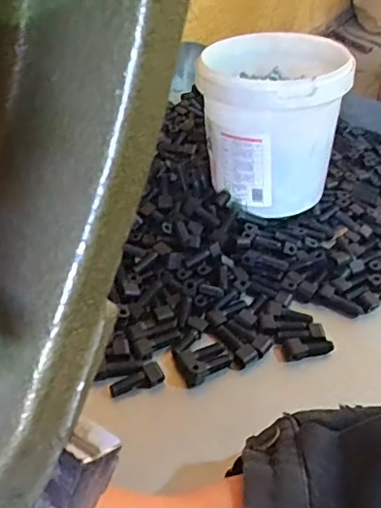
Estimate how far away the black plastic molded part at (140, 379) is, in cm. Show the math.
Endpoints: (111, 396), (161, 368)
Real size: about 3.8 cm
Apparent size = sqrt((161 - 111)^2 + (396 - 368)^2) = 57 px
Focal length: about 560 px
Distance = focal length * real size / apparent size = 560 * 3.8 / 57 = 37.3 cm
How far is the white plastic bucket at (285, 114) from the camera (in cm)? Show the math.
Endpoints: (274, 32), (274, 218)
Real size: about 16.0 cm
Apparent size = 218 - 32 = 186 px
Distance = focal length * real size / apparent size = 560 * 16.0 / 186 = 48.2 cm
